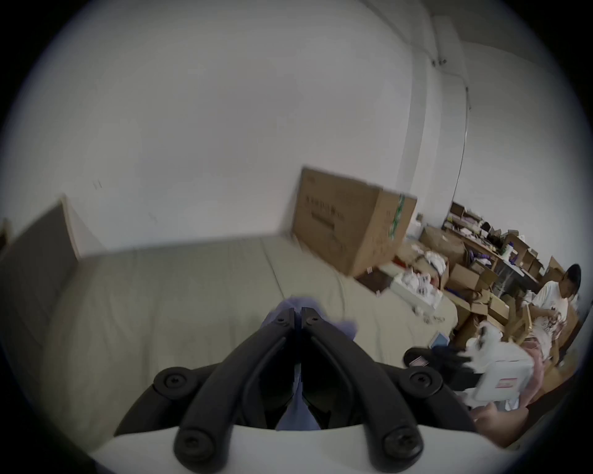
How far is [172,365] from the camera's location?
0.30 m

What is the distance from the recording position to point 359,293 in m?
0.76

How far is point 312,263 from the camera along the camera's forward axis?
0.93 meters

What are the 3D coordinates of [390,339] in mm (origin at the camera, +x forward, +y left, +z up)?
(526, -352, -384)

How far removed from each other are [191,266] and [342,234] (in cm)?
74.5

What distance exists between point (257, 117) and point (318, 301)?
0.99 meters

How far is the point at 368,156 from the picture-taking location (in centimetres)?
144.5

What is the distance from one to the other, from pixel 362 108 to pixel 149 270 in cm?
179.4

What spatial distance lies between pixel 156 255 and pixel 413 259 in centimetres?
162.4

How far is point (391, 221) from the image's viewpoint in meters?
0.87

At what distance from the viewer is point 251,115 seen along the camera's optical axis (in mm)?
797

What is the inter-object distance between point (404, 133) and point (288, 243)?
1917 millimetres

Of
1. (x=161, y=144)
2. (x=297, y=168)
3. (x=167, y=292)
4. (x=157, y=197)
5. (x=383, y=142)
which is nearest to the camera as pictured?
(x=167, y=292)

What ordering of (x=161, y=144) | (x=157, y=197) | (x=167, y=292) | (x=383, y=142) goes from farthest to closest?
(x=383, y=142) > (x=157, y=197) > (x=161, y=144) > (x=167, y=292)

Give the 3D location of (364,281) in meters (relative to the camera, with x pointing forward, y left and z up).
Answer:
(0.860, -0.356, -0.230)

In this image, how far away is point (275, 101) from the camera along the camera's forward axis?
0.82 meters

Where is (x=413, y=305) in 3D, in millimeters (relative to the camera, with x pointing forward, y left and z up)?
(708, -582, -337)

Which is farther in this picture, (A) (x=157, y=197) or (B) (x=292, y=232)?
(B) (x=292, y=232)

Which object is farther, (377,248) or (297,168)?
(297,168)

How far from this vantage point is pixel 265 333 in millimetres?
79

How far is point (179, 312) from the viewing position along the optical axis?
462mm

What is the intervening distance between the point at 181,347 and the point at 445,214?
321.8 centimetres

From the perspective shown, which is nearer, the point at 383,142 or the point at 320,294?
the point at 320,294
